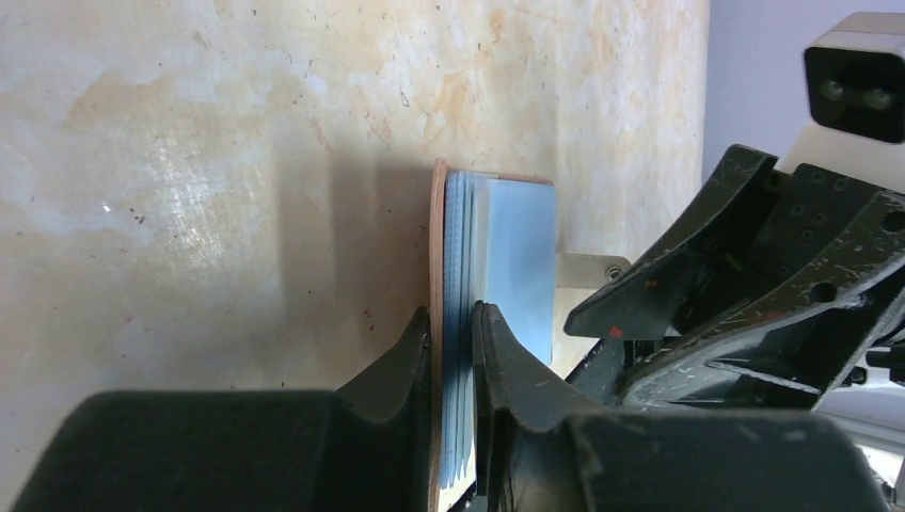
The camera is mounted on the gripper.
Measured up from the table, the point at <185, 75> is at 0.0 inches.
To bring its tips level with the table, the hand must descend 1.2 inches.
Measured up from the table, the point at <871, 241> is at 5.4 inches.
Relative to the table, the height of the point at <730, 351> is 3.9 inches.
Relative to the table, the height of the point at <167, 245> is 0.0 inches.
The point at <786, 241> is 4.4 inches above the table.
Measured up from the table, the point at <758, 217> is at 3.9 inches.
